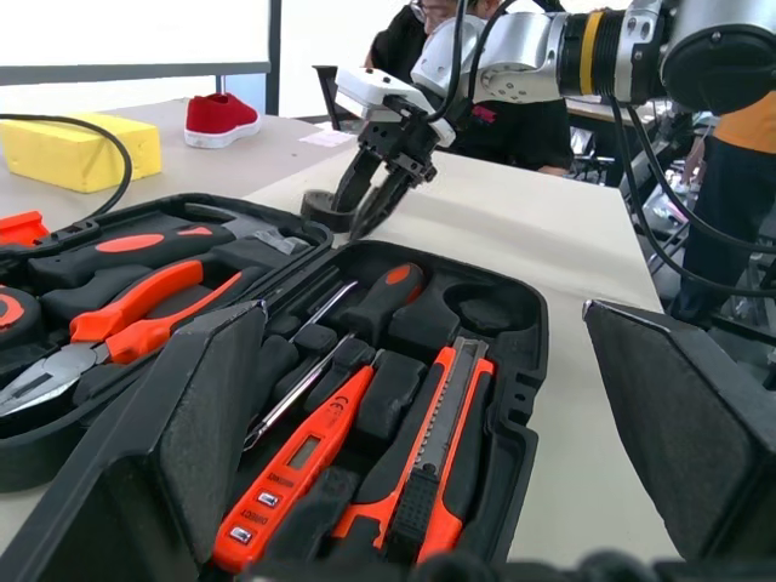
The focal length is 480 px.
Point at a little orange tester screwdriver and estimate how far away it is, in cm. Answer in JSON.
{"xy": [249, 526], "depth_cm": 14.8}
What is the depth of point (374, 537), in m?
0.150
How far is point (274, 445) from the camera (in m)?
0.185
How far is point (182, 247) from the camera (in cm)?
29.1
